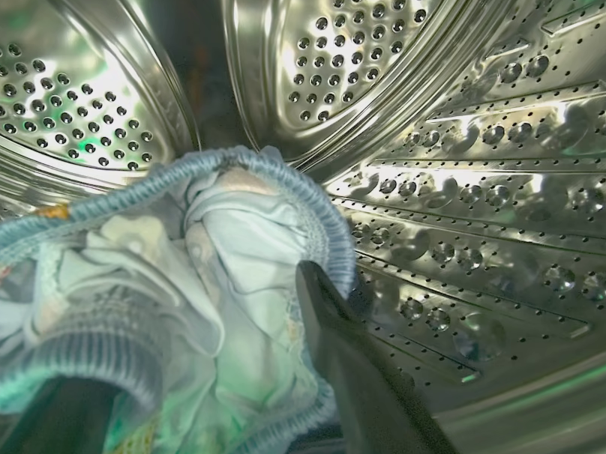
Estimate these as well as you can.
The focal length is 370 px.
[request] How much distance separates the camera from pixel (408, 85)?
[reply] ~31.0 centimeters
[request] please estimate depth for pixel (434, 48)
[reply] ~29.5 centimeters
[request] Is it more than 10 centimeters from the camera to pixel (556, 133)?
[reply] yep
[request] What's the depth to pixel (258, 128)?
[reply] ~29.6 centimeters
